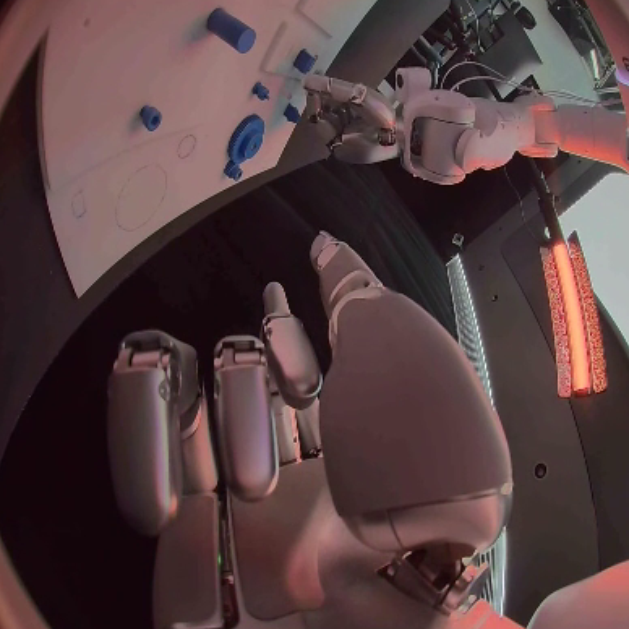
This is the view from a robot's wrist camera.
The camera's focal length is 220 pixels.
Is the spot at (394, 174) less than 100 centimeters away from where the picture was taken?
no

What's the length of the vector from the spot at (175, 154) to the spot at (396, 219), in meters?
2.128

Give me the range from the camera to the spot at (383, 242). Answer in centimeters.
149.5

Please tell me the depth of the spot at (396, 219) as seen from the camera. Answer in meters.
1.991

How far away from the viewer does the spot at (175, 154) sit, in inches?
7.3

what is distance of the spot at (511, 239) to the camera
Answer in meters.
1.779

